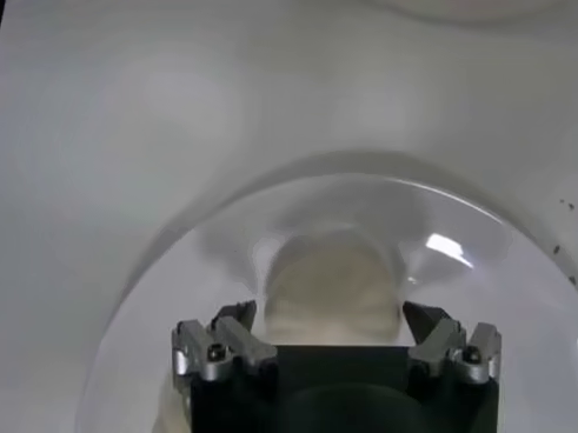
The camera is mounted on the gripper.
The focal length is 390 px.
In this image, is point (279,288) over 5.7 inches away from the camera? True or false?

true

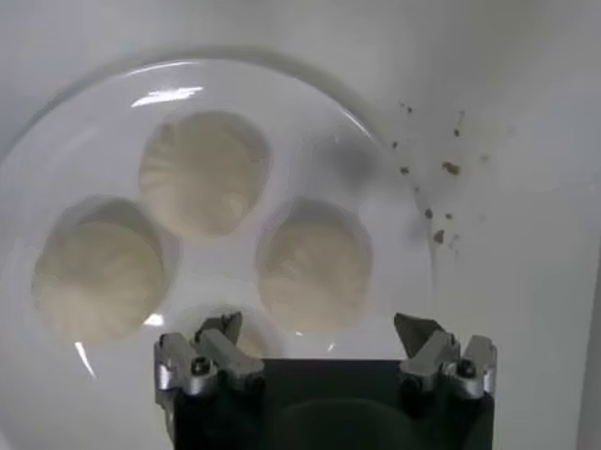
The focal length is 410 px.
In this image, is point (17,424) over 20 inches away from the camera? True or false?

false

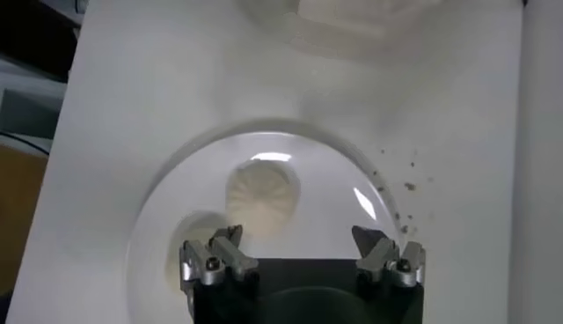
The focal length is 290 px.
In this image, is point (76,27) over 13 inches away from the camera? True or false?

true

